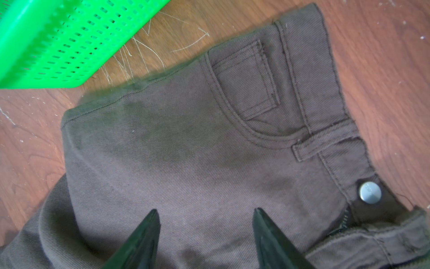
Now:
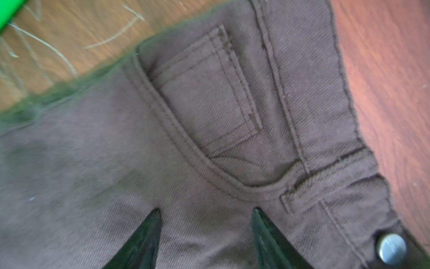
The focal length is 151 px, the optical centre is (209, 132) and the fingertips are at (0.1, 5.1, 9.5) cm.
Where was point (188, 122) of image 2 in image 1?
[232, 96]
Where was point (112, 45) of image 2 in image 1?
[188, 50]
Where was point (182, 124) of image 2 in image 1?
[227, 98]
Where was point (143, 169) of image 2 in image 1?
[199, 124]
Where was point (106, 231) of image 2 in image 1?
[170, 157]
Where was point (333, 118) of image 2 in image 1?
[327, 98]
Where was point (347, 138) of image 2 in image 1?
[337, 112]
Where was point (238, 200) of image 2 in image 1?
[262, 147]
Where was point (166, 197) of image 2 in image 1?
[212, 141]
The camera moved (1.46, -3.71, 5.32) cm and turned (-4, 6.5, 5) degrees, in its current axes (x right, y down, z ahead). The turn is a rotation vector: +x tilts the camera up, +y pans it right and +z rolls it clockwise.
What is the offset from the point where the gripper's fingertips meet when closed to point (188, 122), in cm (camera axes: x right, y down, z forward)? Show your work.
Match in image 1: (232, 96)
Lens distortion: small, but non-square pixels can throw off triangulation
Depth by eye ≈ 8.9 cm
Right of the camera = (x − centre x) × depth / focal length = (188 − 209) × 8.9 / 151 = -1.2 cm
Down from the camera = (y − centre y) × depth / focal length = (122 − 132) × 8.9 / 151 = -0.6 cm
Offset = (right, down, depth) − fingertips = (-1.2, -0.6, 8.9) − (0.1, 5.1, 9.5) = (-1.3, -5.7, -0.6) cm
Between the fingers? no
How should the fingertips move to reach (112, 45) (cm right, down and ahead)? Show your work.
Match in image 1: (188, 50)
Lens distortion: small
Corrected for the turn = (188, 50) rotated by (4, -6.5, -5) degrees = (161, 37)
Shift in x = 161 − 112 = 49 px
Pixels from centre = 161 − 209 = -48 px
Depth = (focal length × move right − pixels from centre × move ahead) / shift = (151 × 1.46 − (-48) × 5.32) / 49 = (220.46 − (-255.36)) / 49 = 475.82 / 49 = 9.7 cm
Right of the camera ≈ -6.3 cm
Down from the camera ≈ -5.2 cm
Offset = (right, down, depth) − fingertips = (-6.3, -5.2, 9.7) − (0.1, 5.1, 9.5) = (-6.4, -10.3, 0.2) cm
Between the fingers? no
